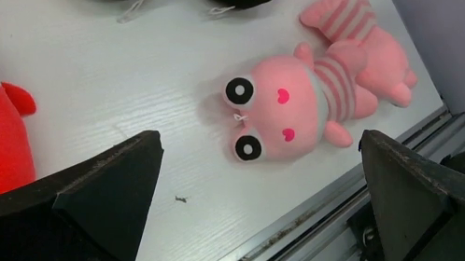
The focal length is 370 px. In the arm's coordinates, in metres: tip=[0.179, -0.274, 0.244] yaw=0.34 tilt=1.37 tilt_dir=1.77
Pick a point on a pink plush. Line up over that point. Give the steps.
Pink plush: at (344, 16)
Going straight down, the gripper lands at: (122, 209)
Gap right in the picture ≈ 0.231 m
Gap up in the picture ≈ 0.265 m
Picture right, in the arm's axes = (cos(yaw), sin(yaw)) = (cos(0.34), sin(0.34)) = (0.943, 0.333)
Picture up, in the arm's axes = (-sin(yaw), cos(yaw)) = (-0.333, 0.943)
Move = gap right × picture right + gap up × picture up = 0.231 × (0.943, 0.333) + 0.265 × (-0.333, 0.943) = (0.130, 0.327) m
New position = tip + move = (0.179, -0.274) + (0.130, 0.327) = (0.309, 0.053) m
Length of the move = √(0.130² + 0.327²) = 0.352 m
Lined up to begin with (within 0.02 m)? 0.352 ≥ 0.02, so no
